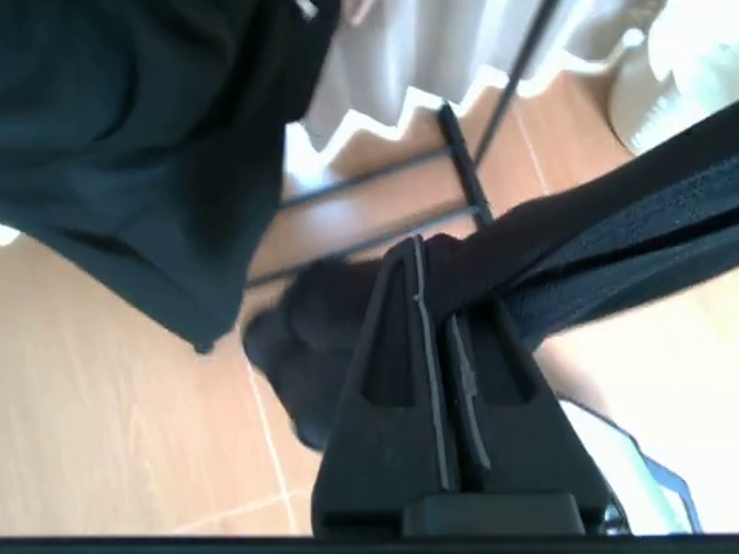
closest to lens, the spot at pixel x=353, y=94 or the spot at pixel x=394, y=63: The spot at pixel x=394, y=63
the spot at pixel x=448, y=142 distance to camera: 1.251 meters
spatial distance the spot at pixel x=394, y=63 to the spot at pixel x=25, y=480: 1.234 meters
which farther the spot at pixel x=3, y=105 vs the spot at pixel x=334, y=225: The spot at pixel x=334, y=225
viewer distance to the spot at pixel x=36, y=514: 1.176 meters
